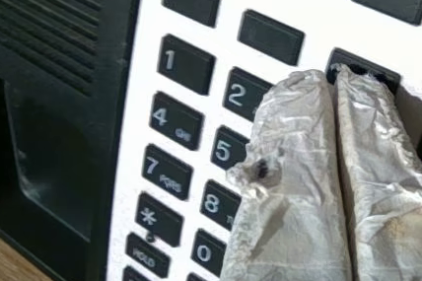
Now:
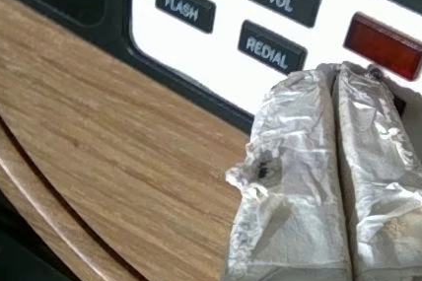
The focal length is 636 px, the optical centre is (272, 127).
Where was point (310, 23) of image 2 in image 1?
out of view
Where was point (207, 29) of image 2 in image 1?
out of view
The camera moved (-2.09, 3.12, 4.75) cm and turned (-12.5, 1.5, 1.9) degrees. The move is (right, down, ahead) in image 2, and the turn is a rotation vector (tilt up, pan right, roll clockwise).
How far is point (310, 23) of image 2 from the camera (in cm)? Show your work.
Same point in image 1: out of view, so can't triangulate
Depth by eye ≈ 11.6 cm
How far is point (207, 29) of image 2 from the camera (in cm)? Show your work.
Same point in image 1: out of view, so can't triangulate
Depth by eye ≈ 13.0 cm
